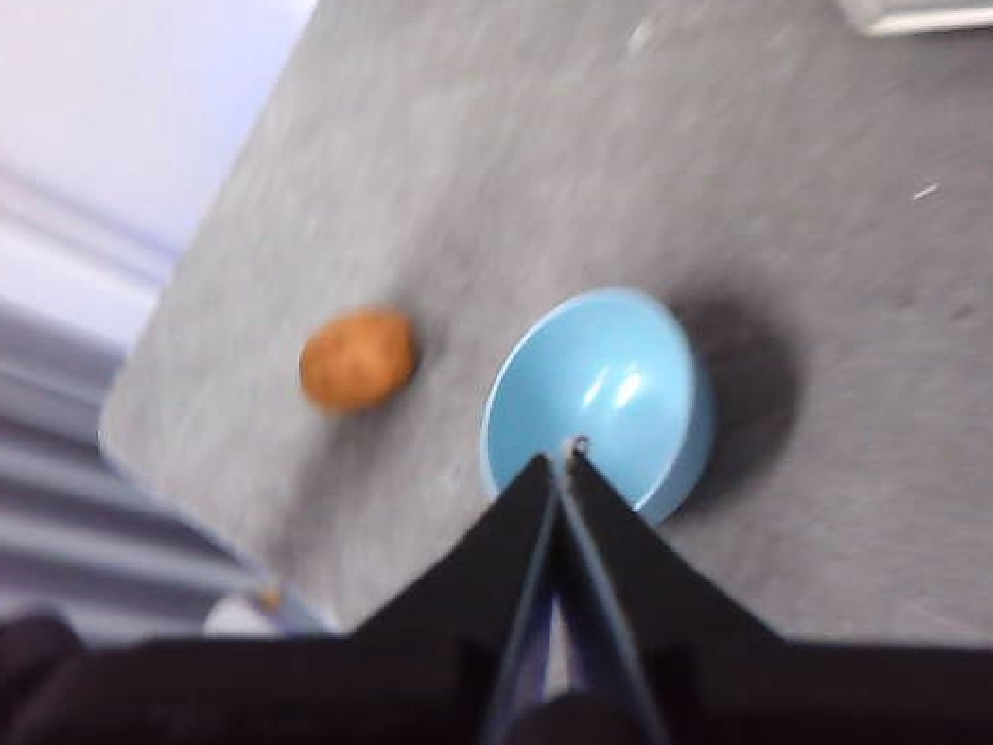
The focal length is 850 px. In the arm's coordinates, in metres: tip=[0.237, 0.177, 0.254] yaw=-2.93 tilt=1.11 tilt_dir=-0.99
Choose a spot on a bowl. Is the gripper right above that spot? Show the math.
Bowl: at (608, 371)
Where the gripper would land: (969, 719)
Error right in the picture ≈ -0.127 m
Error up in the picture ≈ 0.171 m
Picture right, in the arm's axes = (cos(yaw), sin(yaw)) = (cos(-2.93), sin(-2.93)) = (-0.978, -0.210)
Picture up, in the arm's axes = (-sin(yaw), cos(yaw)) = (0.210, -0.978)
Move = error right · picture right + error up · picture up = -0.127 · (-0.978, -0.210) + 0.171 · (0.210, -0.978) = (0.160, -0.141) m
Target = tip + move = (0.237, 0.177) + (0.160, -0.141) = (0.397, 0.036) m
Distance to move = √(0.160² + (-0.141)²) = 0.213 m
Lined up (within 0.02 m)? 0.213 ≥ 0.02, so no
